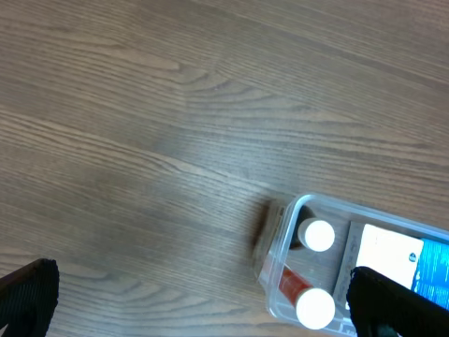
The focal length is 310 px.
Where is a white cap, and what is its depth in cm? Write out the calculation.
Pixel: (316, 308)
Endpoints: (296, 308), (335, 308)
Size in the image = 335 - 296 = 39 px
Actual size: about 3.5 cm
Distance = focal length * actual size / size in the image = 310 * 3.5 / 39 = 27.8 cm
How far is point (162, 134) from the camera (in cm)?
39.4
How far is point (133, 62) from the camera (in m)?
0.394
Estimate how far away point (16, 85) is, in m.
0.378
